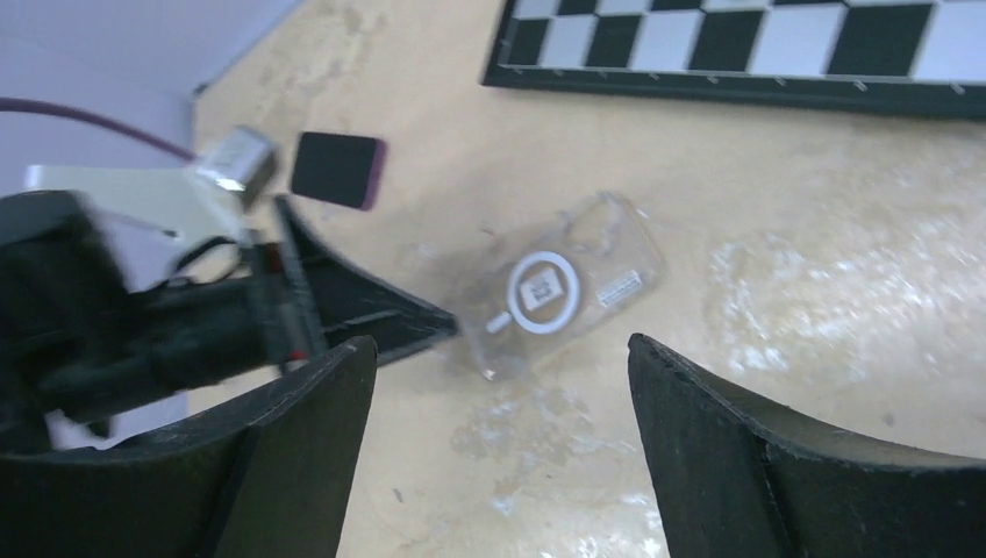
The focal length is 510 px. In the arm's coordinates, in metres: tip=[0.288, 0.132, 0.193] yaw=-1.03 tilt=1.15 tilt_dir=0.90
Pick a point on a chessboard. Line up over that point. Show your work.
Chessboard: pixel (744, 47)
Spot straight below the gripper: (696, 383)
Offset right in the picture ≈ 0.051 m
Offset up in the picture ≈ 0.177 m
Picture right, in the arm's axes = (cos(yaw), sin(yaw)) = (cos(-1.03), sin(-1.03)) = (0.515, -0.857)
Picture up, in the arm's axes = (-sin(yaw), cos(yaw)) = (0.857, 0.515)
Move = offset right × picture right + offset up × picture up = 0.051 × (0.515, -0.857) + 0.177 × (0.857, 0.515) = (0.178, 0.047) m
New position = tip + move = (0.288, 0.132) + (0.178, 0.047) = (0.466, 0.179) m
Distance to move = √(0.178² + 0.047²) = 0.184 m
Lined up before moving (within 0.02 m)? 0.184 ≥ 0.02, so no
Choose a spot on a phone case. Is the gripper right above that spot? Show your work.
Phone case: pixel (558, 285)
Spot straight below the gripper: (696, 383)
Offset right in the picture ≈ -0.085 m
Offset up in the picture ≈ 0.068 m
Picture right, in the arm's axes = (cos(yaw), sin(yaw)) = (cos(-1.03), sin(-1.03)) = (0.515, -0.857)
Picture up, in the arm's axes = (-sin(yaw), cos(yaw)) = (0.857, 0.515)
Move = offset right × picture right + offset up × picture up = -0.085 × (0.515, -0.857) + 0.068 × (0.857, 0.515) = (0.015, 0.108) m
New position = tip + move = (0.288, 0.132) + (0.015, 0.108) = (0.303, 0.240) m
Distance to move = √(0.015² + 0.108²) = 0.109 m
Lined up (within 0.02 m)? 0.109 ≥ 0.02, so no
